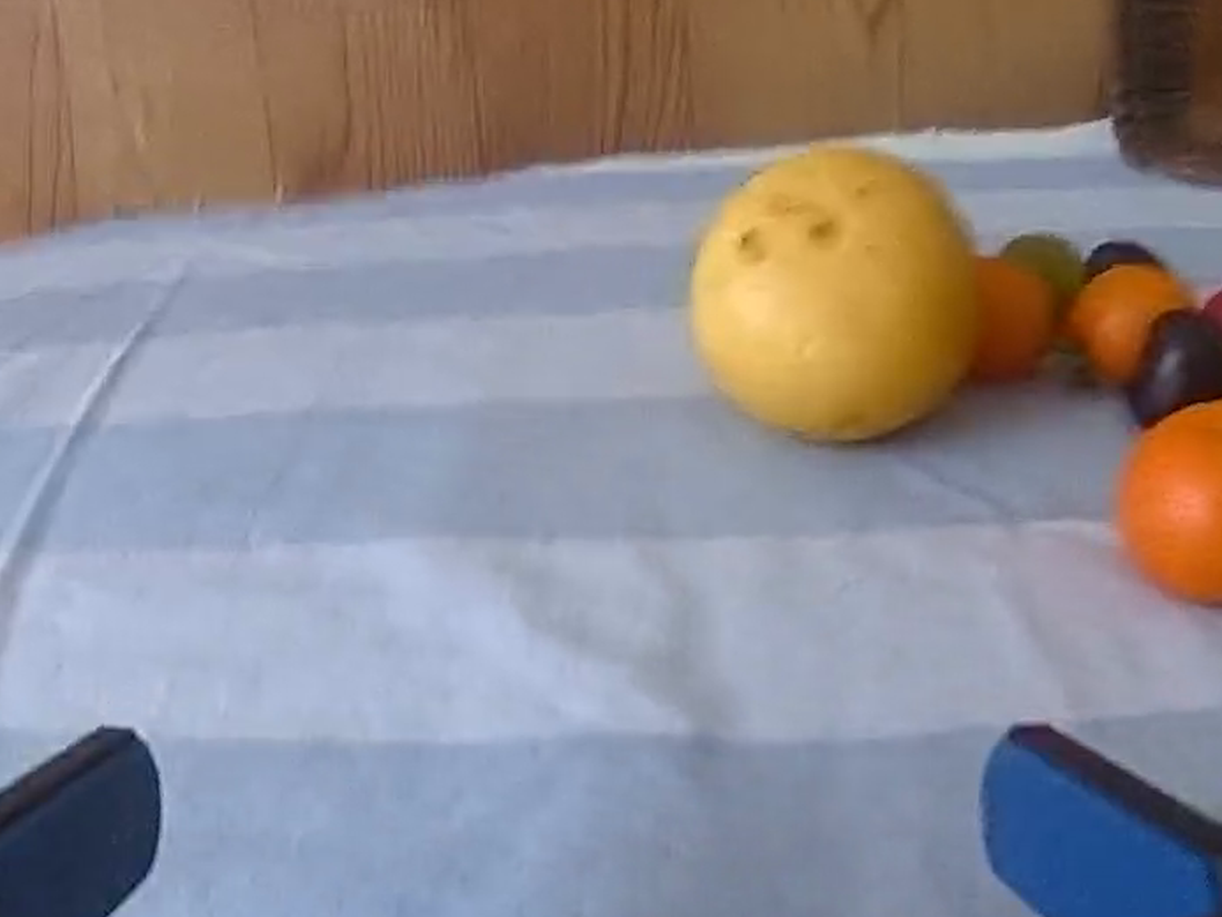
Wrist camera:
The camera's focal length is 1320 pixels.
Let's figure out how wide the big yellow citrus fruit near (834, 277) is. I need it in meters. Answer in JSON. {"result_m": 0.062}
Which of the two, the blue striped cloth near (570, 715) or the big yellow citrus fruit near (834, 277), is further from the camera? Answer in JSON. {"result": "big yellow citrus fruit"}
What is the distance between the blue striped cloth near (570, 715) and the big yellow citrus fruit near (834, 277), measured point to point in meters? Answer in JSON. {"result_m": 0.107}
